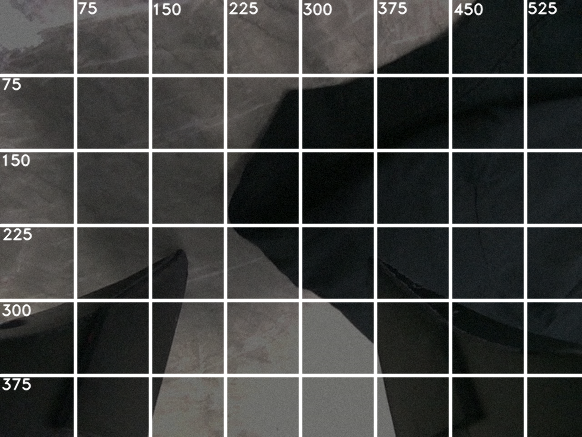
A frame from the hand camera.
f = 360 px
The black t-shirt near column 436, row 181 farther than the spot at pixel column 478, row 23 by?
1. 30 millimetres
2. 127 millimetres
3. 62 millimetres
1.

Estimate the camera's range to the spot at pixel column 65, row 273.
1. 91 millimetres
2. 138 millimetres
2.

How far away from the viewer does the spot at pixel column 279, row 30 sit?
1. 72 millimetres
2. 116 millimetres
2.

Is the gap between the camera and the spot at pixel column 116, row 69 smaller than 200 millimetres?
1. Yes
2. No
1.

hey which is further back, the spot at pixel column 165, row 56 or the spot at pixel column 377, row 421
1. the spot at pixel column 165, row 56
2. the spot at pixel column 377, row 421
2.

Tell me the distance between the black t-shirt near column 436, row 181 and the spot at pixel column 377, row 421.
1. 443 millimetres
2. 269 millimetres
2.

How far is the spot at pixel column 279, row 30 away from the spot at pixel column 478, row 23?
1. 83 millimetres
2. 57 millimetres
1.

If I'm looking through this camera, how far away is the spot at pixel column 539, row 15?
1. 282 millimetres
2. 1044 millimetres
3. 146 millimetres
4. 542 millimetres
3.

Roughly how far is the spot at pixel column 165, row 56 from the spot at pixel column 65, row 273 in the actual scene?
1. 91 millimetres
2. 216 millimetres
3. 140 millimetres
1.

